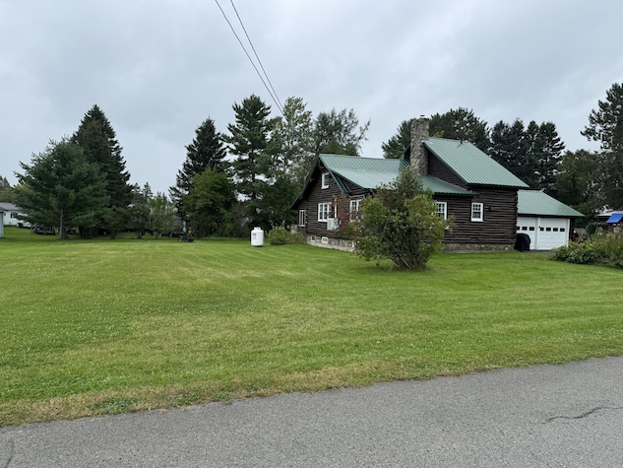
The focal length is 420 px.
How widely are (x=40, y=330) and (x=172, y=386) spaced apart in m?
3.21

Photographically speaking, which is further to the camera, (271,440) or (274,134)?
(274,134)

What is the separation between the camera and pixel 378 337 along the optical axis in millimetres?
5903

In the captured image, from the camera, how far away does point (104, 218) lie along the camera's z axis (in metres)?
40.9

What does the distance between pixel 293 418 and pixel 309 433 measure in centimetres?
27

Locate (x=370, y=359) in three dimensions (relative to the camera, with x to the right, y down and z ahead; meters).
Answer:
(0.69, 1.46, 4.92)

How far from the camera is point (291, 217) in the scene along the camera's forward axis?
137ft

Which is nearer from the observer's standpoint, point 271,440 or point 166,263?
point 271,440

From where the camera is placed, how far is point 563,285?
11.5m

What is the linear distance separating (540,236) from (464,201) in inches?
307

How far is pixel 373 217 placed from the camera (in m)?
13.8

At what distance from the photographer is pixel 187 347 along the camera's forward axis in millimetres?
5390

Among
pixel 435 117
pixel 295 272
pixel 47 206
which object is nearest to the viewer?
pixel 295 272

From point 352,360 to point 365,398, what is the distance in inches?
40.4

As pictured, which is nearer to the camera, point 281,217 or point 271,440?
point 271,440

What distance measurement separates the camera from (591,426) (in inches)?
133

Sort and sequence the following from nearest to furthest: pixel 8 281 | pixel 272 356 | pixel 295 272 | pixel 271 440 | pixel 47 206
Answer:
pixel 271 440, pixel 272 356, pixel 8 281, pixel 295 272, pixel 47 206

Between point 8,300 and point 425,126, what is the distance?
75.8 ft

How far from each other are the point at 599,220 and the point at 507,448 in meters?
64.7

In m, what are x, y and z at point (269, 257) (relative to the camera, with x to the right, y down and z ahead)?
(-1.87, 1.04, 18.61)

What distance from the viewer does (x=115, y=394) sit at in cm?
382

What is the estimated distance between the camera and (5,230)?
58.0 m

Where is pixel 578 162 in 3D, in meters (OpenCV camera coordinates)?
(28.12, -7.58, 44.30)
